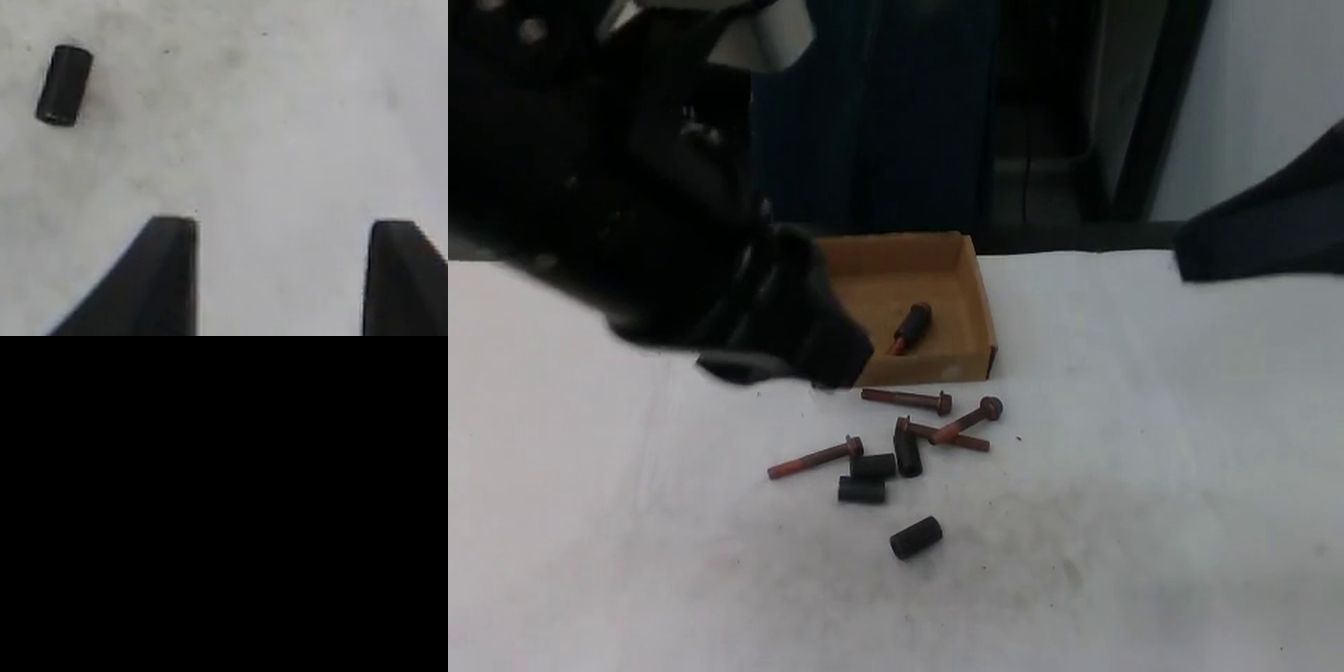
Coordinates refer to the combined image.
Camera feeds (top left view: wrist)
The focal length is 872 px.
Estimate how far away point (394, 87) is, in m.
0.436
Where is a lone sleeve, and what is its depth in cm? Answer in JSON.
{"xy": [62, 87], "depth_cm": 37.8}
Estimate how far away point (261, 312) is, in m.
0.388
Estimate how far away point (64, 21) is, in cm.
40.3
